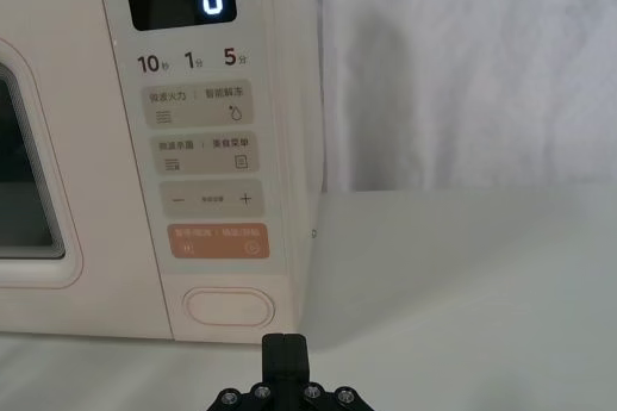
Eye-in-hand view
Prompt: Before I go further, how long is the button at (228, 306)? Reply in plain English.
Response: Looks like 55mm.

